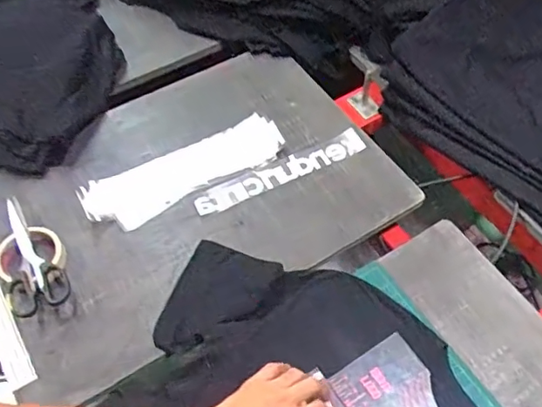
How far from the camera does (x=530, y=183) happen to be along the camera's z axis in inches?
33.49

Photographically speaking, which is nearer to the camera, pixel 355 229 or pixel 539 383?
pixel 539 383

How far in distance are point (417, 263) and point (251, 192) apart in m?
0.283

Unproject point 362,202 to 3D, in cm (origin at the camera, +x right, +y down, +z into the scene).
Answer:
(14.4, -0.1, 86.4)

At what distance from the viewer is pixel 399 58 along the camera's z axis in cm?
96.3

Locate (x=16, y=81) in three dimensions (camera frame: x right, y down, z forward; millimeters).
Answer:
(-501, -241, 1096)

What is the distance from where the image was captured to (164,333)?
0.740 m

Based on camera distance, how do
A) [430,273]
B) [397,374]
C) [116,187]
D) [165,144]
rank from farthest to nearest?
[165,144]
[116,187]
[430,273]
[397,374]

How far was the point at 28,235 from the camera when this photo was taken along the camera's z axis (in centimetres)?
82.0

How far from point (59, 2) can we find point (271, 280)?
2.509ft

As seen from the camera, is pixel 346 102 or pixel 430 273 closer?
pixel 430 273

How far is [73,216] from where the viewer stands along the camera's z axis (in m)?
0.847

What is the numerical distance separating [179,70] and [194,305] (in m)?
0.501

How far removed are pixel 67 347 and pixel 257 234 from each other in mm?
303

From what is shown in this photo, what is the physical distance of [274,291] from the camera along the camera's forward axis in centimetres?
77.1

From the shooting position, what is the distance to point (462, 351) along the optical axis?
73.7 centimetres

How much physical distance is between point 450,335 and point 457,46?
0.497m

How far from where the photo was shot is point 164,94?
0.978 meters

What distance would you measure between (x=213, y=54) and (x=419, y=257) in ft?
1.939

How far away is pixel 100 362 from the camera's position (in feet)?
2.366

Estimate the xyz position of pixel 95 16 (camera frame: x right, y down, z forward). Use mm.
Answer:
(-359, -381, 1132)

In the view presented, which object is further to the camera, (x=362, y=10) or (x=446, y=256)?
(x=362, y=10)

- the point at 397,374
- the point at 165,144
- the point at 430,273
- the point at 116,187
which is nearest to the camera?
the point at 397,374
